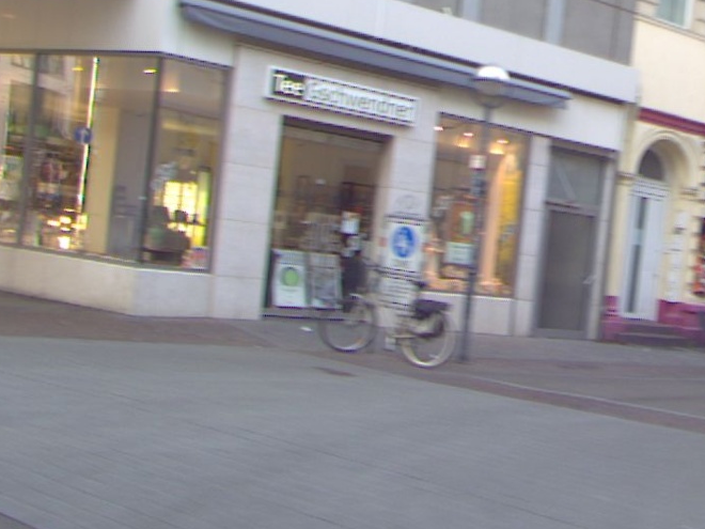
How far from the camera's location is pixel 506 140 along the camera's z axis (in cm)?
1792

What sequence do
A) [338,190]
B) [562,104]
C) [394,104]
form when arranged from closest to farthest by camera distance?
[394,104]
[562,104]
[338,190]

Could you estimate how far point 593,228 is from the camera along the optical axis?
18.3 meters

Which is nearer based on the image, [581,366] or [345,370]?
[345,370]

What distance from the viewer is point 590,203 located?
18.3m

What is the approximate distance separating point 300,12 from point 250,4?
0.72 metres

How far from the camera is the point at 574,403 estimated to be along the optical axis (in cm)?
1102

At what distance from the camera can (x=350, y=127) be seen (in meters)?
15.8

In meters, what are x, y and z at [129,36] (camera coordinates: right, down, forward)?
(-2.78, -2.86, 14.95)

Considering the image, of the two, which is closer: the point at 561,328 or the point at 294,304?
the point at 294,304

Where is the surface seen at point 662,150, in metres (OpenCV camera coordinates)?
(5.85, -2.11, 19.42)

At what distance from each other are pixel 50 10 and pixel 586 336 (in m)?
9.62

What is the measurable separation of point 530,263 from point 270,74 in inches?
210

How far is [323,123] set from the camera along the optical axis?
51.2 ft

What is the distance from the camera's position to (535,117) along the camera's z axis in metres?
17.4

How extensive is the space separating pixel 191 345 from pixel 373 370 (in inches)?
84.2

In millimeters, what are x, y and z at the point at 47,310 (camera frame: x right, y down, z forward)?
(-3793, 578, 15020)

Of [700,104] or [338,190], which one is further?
[338,190]

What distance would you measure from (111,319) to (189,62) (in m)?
3.36

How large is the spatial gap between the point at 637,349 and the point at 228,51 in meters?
8.40

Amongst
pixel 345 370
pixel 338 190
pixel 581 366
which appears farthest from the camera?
pixel 338 190

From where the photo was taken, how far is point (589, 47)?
58.5ft

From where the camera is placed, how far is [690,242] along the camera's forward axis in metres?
19.4
